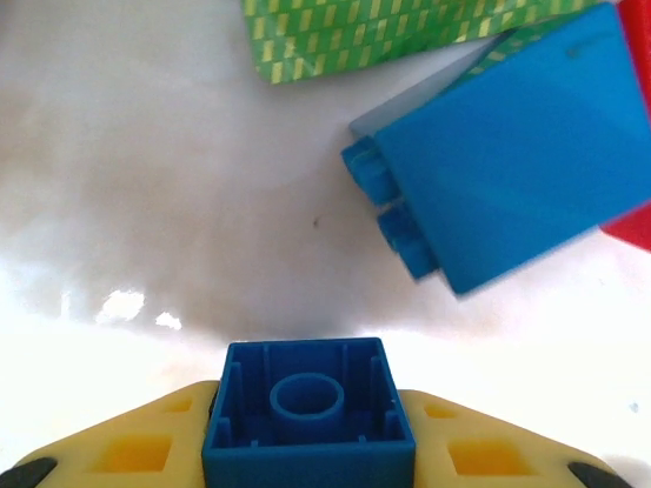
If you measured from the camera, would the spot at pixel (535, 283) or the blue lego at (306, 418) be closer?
the blue lego at (306, 418)
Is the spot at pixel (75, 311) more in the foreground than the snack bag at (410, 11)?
no
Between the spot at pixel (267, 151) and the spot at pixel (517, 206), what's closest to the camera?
the spot at pixel (517, 206)
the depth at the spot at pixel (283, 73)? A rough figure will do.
0.08 m
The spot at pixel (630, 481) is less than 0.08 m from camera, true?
no
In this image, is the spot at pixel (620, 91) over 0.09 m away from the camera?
no
